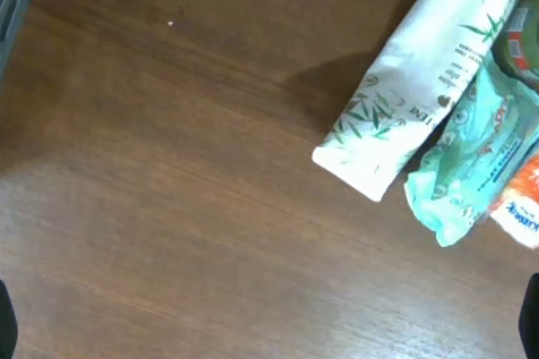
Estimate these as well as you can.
Prompt: Should a centred tool travel towards or away from the left side of the frame to grab the blue-green packet seen at 503,116?
Response: Away from

Prompt: The blue-green packet seen at 503,116 lands on which side, right or left, if the image is flipped side-to-side?
Response: Left

